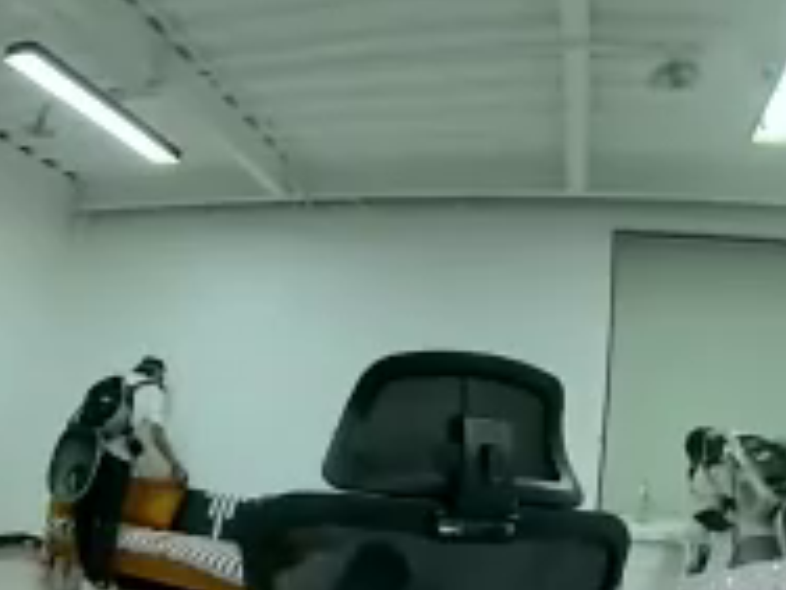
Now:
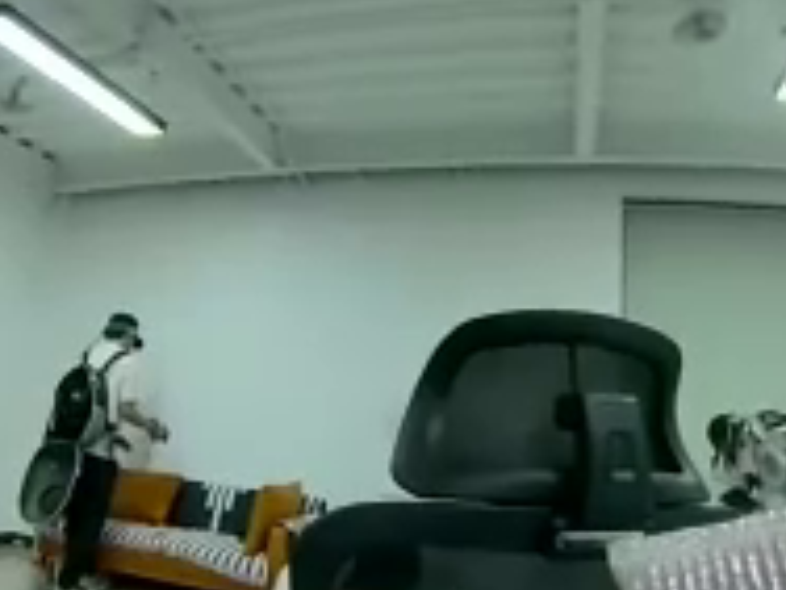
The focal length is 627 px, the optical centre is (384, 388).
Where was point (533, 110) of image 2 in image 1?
[525, 147]
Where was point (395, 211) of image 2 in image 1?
[395, 238]
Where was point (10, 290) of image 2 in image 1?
[31, 300]
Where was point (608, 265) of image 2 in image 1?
[598, 293]
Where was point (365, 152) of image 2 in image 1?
[369, 182]
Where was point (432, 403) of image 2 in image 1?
[356, 419]
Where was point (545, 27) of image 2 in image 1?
[535, 70]
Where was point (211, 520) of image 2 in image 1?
[212, 528]
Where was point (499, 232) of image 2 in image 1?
[494, 260]
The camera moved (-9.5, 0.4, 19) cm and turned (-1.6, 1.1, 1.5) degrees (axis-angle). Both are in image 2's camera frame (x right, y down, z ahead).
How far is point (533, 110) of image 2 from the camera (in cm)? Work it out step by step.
Same point in image 1: (525, 147)
Lens distortion: too large to triangulate
Estimated depth ≈ 323.1 cm
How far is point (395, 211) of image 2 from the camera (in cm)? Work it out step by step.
Same point in image 1: (395, 238)
Lens distortion: small
Without the rotation = (395, 238) rotated by (1.6, -1.1, -1.5) degrees = (379, 219)
Parallax in x = 379 - 395 = -16 px
Pixels from centre = 379 - 384 = -5 px
Depth = (focal length * move right - pixels from centre * move ahead) / parallax = (627 * (-9.5) - (-5) * 19) / (-16) = (-5956.5 - (-95)) / (-16) = -5861.5 / (-16) = 366.3 cm
